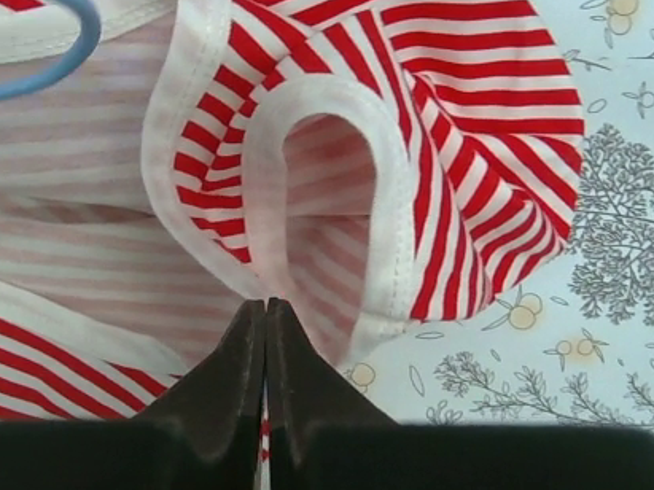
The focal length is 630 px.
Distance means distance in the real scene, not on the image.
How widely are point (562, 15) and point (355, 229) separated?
0.119 meters

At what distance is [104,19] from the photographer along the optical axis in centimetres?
15.5

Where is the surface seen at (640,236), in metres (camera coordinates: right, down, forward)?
(0.120, -0.004, 0.251)

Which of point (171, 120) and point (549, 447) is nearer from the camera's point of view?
point (549, 447)

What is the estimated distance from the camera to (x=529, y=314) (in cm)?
25.0

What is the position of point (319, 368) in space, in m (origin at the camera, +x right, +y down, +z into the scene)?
(-0.001, 0.019, 0.099)

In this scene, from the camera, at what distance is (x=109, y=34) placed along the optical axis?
0.514 feet

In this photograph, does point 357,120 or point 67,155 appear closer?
point 357,120

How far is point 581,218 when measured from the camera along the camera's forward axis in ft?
0.806

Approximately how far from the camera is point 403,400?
9.77 inches

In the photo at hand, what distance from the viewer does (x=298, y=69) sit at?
14.5 centimetres

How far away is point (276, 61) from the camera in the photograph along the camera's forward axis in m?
0.149

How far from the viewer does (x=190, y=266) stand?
20.7 centimetres

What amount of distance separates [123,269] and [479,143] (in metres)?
0.122

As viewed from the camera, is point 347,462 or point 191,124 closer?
point 347,462

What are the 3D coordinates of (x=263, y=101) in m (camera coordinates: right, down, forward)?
(-0.016, -0.035, 0.149)

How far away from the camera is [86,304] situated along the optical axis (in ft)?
0.690

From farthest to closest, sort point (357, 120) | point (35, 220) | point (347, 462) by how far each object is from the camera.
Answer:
point (35, 220), point (357, 120), point (347, 462)

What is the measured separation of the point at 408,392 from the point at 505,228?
8.7cm

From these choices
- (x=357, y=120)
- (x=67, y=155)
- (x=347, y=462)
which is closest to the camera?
(x=347, y=462)

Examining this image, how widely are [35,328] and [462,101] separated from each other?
16.2 cm

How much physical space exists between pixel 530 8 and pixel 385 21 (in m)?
0.043

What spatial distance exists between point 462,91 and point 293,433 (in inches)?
6.23
